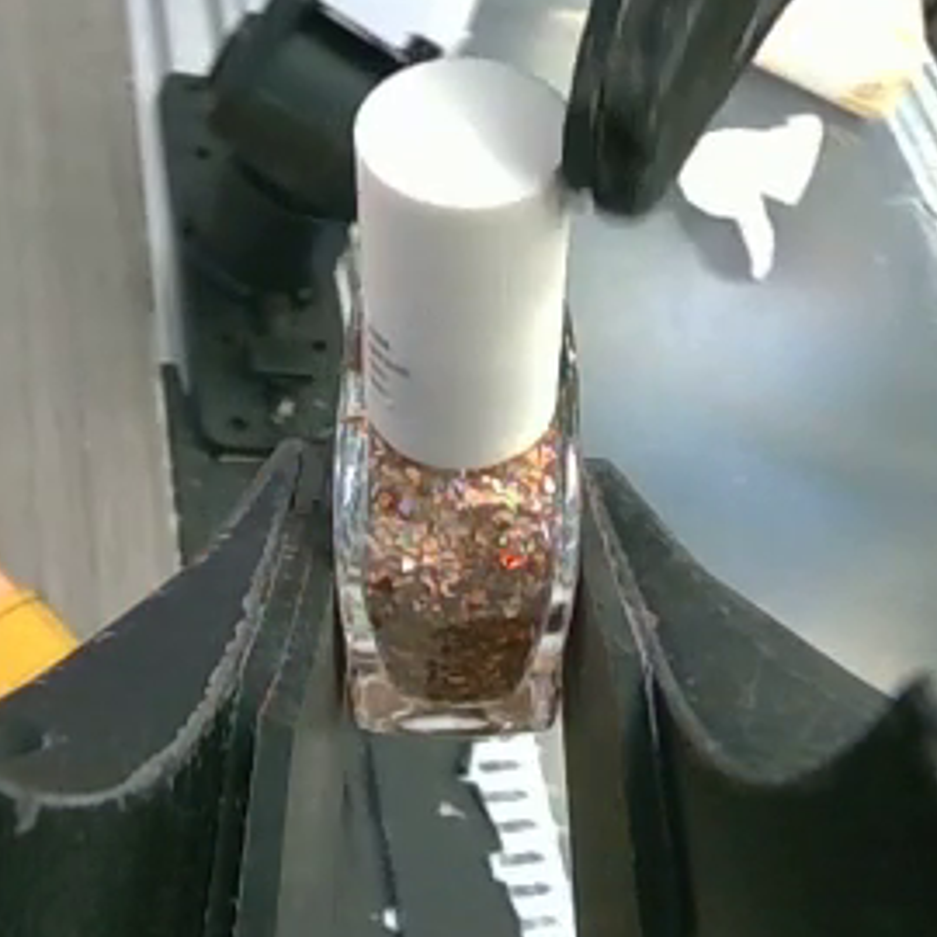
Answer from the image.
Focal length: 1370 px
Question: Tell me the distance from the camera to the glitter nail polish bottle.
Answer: 11 centimeters

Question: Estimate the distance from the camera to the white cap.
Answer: 9 centimeters

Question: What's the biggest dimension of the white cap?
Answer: 3 centimeters

